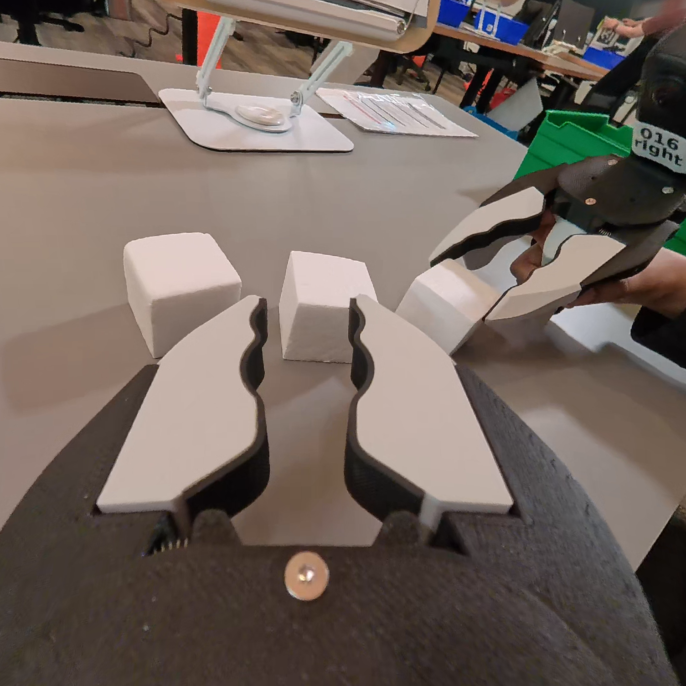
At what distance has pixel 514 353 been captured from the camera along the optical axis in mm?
306

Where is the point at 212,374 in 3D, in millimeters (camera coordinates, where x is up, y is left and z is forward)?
(-7, 32, 88)

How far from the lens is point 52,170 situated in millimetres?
278

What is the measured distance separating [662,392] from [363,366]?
1.133 ft

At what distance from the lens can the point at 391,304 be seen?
0.300m

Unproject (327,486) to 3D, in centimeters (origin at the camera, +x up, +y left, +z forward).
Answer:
(-7.1, 0.9, 18.8)

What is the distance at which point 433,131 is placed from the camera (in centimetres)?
65.2

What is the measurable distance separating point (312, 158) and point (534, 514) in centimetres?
45.8

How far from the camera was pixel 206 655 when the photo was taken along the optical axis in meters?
0.044

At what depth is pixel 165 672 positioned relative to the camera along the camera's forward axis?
0.138 feet

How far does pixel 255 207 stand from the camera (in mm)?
332

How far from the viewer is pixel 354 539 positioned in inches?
6.97

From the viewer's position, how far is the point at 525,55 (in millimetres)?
2403

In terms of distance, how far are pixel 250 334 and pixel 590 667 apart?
87 millimetres

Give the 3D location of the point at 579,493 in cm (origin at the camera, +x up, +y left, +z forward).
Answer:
(-2.6, -4.1, 6.9)

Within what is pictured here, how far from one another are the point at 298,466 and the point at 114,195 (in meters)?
0.265

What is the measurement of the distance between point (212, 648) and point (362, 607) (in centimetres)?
1.9
